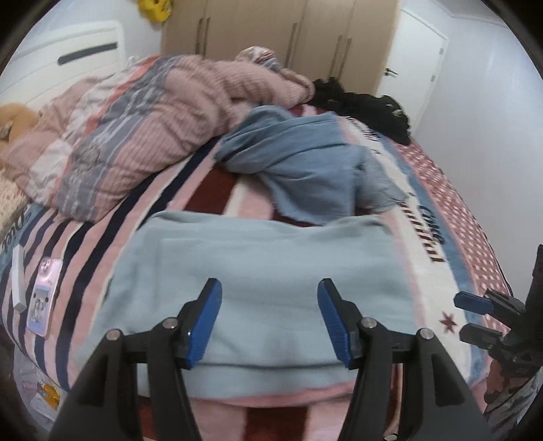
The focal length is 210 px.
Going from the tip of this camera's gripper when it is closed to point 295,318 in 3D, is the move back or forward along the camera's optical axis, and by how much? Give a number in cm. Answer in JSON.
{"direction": "forward", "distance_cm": 2.6}

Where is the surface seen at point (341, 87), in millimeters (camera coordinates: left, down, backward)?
(-382, -761, -881)

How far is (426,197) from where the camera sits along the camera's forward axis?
0.512 m

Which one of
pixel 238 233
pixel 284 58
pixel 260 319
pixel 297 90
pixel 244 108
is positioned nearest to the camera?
pixel 260 319

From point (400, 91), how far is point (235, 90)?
2587 mm

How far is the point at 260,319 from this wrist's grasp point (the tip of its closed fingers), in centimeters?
4.7

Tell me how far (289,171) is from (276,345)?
266mm

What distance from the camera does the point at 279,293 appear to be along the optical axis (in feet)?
0.540

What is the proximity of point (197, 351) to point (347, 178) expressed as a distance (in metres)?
0.327

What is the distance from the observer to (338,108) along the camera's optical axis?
34.99 inches

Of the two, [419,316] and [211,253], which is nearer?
[211,253]

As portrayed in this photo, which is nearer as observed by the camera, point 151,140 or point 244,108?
point 151,140

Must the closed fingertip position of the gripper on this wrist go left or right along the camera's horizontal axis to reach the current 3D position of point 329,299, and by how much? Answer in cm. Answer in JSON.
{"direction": "right", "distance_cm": 2.9}

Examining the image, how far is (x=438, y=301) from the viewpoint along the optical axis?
273 mm

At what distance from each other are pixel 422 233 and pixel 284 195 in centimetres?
34.2

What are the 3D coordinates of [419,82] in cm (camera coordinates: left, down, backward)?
(-194.9, -189.5, -165.4)

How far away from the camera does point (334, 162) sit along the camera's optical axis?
32.0 centimetres

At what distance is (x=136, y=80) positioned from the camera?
0.395 meters

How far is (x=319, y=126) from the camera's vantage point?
0.322 m

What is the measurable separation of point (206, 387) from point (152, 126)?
1.513 ft

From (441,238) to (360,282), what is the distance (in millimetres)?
422

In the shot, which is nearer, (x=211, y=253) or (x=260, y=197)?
(x=211, y=253)

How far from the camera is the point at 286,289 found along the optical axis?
0.166 m

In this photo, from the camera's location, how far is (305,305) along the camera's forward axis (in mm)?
161

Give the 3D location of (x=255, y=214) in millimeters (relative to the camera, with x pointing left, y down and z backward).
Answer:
(25, -23, -350)

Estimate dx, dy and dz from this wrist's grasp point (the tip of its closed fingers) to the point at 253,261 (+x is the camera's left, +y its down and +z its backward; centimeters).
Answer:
(1.5, -0.6, -5.1)

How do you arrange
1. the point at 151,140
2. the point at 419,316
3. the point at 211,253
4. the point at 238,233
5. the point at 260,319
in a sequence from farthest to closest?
the point at 151,140
the point at 419,316
the point at 238,233
the point at 211,253
the point at 260,319
